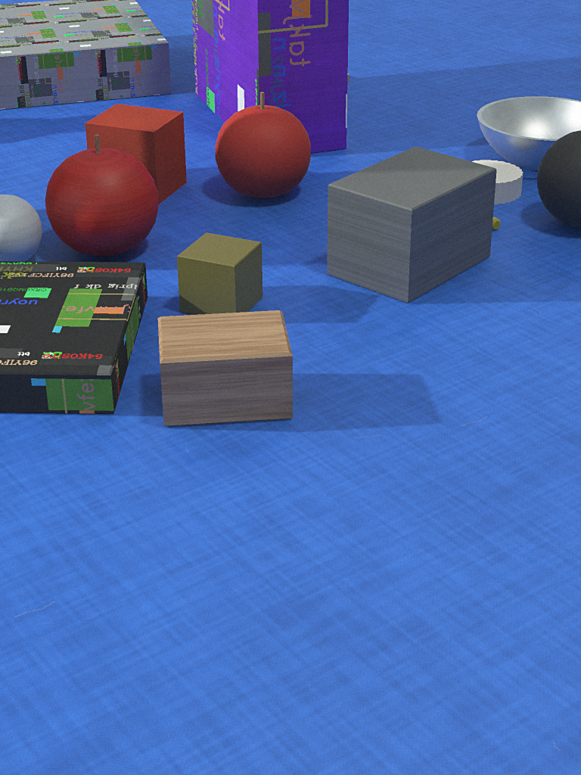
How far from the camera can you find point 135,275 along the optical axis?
0.67 meters

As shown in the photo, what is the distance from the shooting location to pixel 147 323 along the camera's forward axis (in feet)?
2.20

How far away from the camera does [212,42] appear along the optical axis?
3.065 ft

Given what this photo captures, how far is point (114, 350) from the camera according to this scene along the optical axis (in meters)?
0.60

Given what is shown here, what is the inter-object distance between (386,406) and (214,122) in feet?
1.36

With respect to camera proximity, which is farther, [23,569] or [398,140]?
[398,140]

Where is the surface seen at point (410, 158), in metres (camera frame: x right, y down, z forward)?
(0.067, -0.127, 0.726)

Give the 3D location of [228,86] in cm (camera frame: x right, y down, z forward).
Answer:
(-4.3, -21.1, 91.6)

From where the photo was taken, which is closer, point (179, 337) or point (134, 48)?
point (179, 337)

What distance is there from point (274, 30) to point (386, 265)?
230mm

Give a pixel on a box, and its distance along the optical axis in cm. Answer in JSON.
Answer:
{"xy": [410, 222], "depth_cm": 66.6}

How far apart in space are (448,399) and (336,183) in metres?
0.15

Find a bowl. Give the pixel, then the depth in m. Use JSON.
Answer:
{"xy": [528, 123], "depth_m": 0.897}

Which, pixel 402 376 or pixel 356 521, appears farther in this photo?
pixel 402 376

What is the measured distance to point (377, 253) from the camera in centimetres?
68.9

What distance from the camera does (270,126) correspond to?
0.79 meters

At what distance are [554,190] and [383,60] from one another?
0.37 meters

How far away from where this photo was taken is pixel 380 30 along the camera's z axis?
1162 millimetres

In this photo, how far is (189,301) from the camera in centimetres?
67.5
